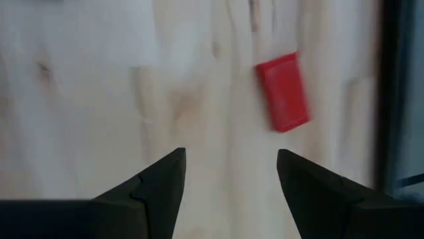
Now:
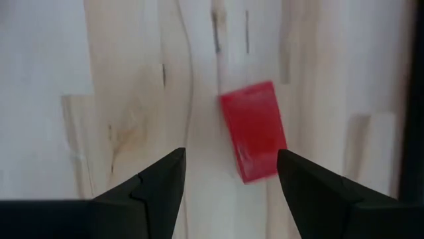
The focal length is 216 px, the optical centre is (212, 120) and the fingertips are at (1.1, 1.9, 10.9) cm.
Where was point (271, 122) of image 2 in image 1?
[295, 86]
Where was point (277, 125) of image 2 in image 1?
[300, 88]
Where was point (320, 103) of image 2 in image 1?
[324, 71]
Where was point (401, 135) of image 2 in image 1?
[375, 94]
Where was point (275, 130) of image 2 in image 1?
[300, 90]
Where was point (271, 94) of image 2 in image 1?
[294, 64]
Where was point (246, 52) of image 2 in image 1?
[272, 30]
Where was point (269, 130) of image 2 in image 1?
[296, 90]
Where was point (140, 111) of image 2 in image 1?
[194, 80]
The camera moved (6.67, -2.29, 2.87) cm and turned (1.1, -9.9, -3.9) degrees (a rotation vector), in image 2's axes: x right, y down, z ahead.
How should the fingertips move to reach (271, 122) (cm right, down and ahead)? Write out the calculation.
Same point in image 1: (295, 86)
Lens distortion: small
With the camera's turn undone = (295, 86) rotated by (-1.1, 9.9, 3.9) degrees = (343, 95)
Disparity in x = 343 - 271 = 72 px
Pixels from centre = 343 - 212 = 131 px
Depth = (focal length × move right - pixels from centre × move ahead) / disparity = (216 × 6.67 - 131 × 2.87) / 72 = (1440.72 - 375.97) / 72 = 1064.75 / 72 = 14.8 cm
Right of the camera = (x - centre x) × depth / focal length = (271 - 212) × 14.8 / 216 = 4.0 cm
Down from the camera = (y - centre y) × depth / focal length = (122 - 120) × 14.8 / 216 = 0.1 cm
From the fingertips = (right, down, depth) - fingertips = (4.0, 0.1, 14.8) - (1.1, 1.9, 10.9) = (2.9, -1.8, 3.9) cm
Between the fingers? no
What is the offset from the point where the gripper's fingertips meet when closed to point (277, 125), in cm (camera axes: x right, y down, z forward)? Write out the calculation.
Same point in image 1: (300, 88)
Lens distortion: small
With the camera's turn undone = (300, 88) rotated by (-1.1, 9.9, 3.9) degrees = (349, 97)
Disparity in x = 349 - 277 = 72 px
Pixels from centre = 349 - 212 = 137 px
Depth = (focal length × move right - pixels from centre × move ahead) / disparity = (216 × 6.67 - 137 × 2.87) / 72 = (1440.72 - 393.19) / 72 = 1047.53 / 72 = 14.5 cm
Right of the camera = (x - centre x) × depth / focal length = (277 - 212) × 14.5 / 216 = 4.4 cm
Down from the camera = (y - centre y) × depth / focal length = (125 - 120) × 14.5 / 216 = 0.3 cm
From the fingertips = (right, down, depth) - fingertips = (4.4, 0.3, 14.5) - (1.1, 1.9, 10.9) = (3.3, -1.6, 3.6) cm
Between the fingers? no
